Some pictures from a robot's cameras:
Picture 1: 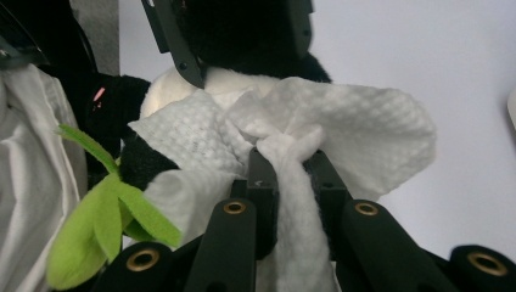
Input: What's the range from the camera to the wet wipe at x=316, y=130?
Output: 3.8 in
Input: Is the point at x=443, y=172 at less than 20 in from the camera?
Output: Yep
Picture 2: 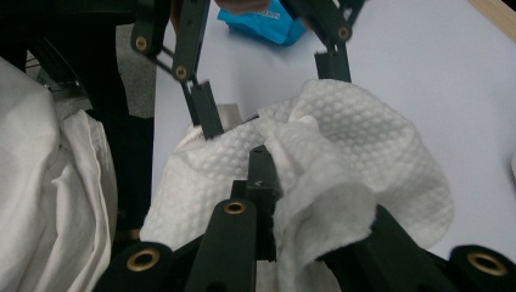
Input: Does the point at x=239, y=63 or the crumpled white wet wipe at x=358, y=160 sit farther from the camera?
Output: The point at x=239, y=63
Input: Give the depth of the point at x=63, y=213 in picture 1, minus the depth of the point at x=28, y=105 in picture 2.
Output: -1.7 in
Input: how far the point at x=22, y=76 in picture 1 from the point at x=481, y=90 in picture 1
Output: 19.9 in
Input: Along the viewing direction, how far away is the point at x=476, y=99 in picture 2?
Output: 12.6 in
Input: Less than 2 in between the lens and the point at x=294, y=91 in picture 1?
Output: Nope
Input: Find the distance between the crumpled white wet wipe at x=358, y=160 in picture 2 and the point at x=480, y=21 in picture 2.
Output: 19.1 in
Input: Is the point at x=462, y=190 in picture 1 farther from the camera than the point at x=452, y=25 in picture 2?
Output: Nope
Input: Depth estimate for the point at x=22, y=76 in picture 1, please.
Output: 12.2 in
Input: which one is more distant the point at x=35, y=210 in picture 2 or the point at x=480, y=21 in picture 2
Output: The point at x=480, y=21 in picture 2
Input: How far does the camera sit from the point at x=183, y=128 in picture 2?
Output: 12.0 in
